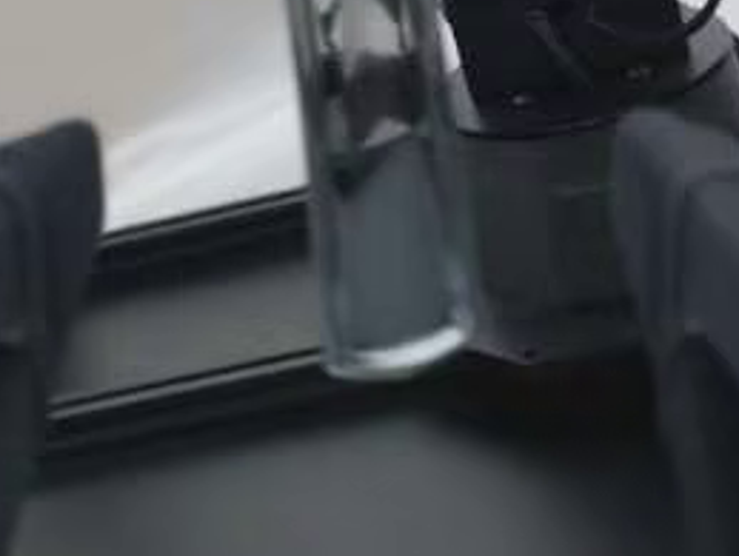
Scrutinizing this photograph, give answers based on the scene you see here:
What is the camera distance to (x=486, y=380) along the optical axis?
0.74m

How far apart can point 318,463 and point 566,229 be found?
13.4 cm

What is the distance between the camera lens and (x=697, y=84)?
0.70 m

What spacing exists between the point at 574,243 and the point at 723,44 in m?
0.10

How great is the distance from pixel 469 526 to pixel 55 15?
17.63 inches

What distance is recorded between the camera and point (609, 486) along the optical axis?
2.135 feet

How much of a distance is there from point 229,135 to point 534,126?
0.36 m

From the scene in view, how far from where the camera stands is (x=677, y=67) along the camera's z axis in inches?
28.23

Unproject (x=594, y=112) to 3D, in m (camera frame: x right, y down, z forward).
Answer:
(0.087, -0.064, 0.704)

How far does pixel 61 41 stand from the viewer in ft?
3.23

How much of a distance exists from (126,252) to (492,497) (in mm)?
349

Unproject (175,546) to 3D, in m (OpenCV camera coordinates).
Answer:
(-0.073, 0.101, 0.693)

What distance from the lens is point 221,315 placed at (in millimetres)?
873

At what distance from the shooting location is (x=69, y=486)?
0.76 metres

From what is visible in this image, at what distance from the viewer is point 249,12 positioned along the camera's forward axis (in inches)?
40.41

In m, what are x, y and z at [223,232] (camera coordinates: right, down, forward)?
(-0.076, -0.024, 0.945)

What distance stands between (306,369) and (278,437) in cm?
3.5

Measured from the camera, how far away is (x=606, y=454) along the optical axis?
671 millimetres
